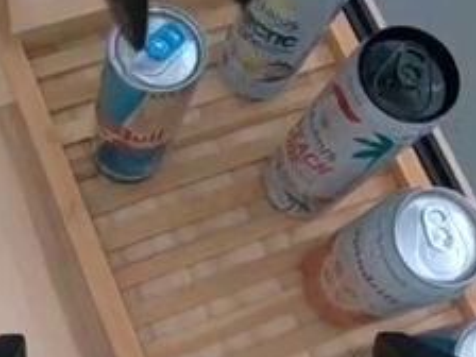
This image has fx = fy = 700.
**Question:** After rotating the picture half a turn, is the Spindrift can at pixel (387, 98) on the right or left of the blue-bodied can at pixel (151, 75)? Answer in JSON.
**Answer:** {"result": "left"}

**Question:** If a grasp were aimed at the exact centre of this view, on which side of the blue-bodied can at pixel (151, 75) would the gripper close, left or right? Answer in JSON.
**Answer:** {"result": "right"}

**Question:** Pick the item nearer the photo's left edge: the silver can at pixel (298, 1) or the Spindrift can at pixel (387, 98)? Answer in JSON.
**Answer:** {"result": "the silver can"}

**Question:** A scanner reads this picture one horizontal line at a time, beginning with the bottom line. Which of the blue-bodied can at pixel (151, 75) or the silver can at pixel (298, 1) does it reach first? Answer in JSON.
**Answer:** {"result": "the blue-bodied can"}

